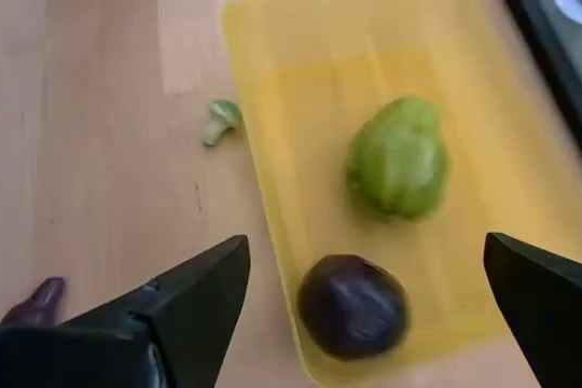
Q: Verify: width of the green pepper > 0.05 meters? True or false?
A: true
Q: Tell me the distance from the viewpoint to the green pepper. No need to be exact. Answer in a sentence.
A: I'd say 0.23 meters.
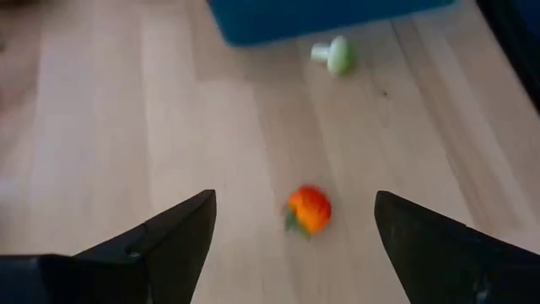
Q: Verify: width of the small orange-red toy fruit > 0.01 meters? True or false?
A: true
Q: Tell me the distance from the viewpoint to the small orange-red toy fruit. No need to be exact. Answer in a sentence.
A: I'd say 0.18 meters.
